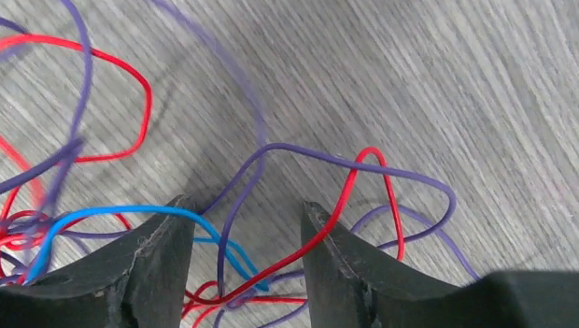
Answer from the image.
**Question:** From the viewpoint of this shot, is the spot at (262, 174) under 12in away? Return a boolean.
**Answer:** True

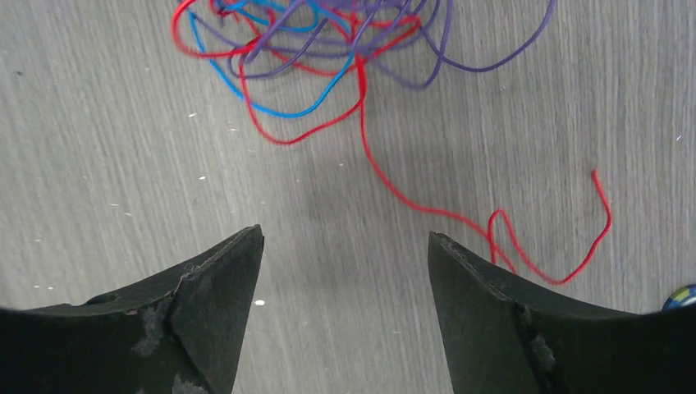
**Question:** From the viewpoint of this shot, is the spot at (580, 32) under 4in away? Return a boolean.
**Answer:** False

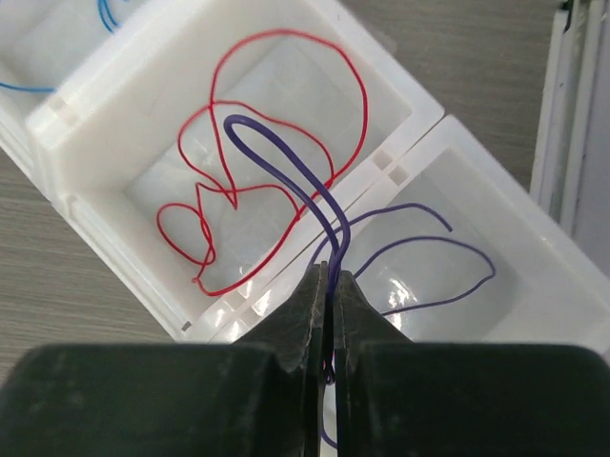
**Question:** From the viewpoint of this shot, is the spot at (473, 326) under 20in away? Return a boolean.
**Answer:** True

